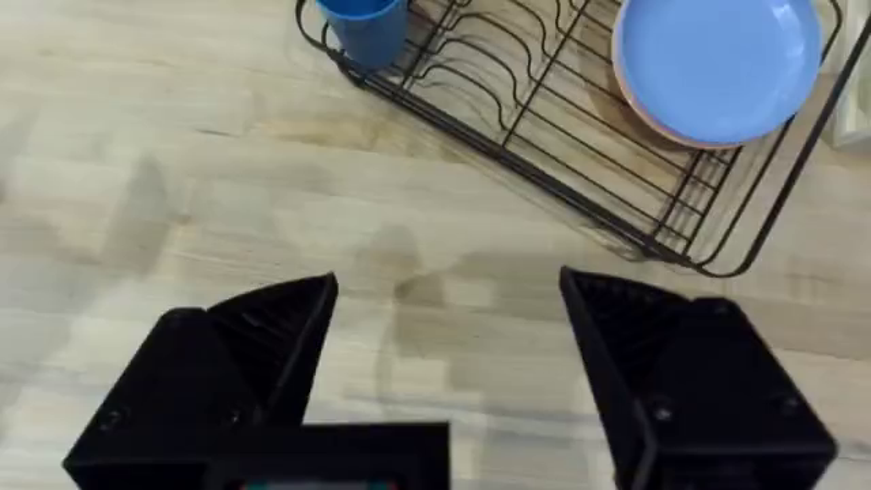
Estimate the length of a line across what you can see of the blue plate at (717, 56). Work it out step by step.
Actual size ≈ 17.3 cm
Edges: (618, 72), (817, 72)
Size in pixels = 817 − 618 = 199 px
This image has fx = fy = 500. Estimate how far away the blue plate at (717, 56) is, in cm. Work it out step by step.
Depth = focal length × actual size / size in pixels = 500 × 17.3 / 199 = 43.5 cm
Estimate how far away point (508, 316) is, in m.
0.462
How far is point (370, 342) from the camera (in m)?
0.456
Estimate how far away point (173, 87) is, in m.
0.473
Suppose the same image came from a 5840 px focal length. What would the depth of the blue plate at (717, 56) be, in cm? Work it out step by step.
Depth = focal length × actual size / size in pixels = 5840 × 17.3 / 199 = 507.7 cm
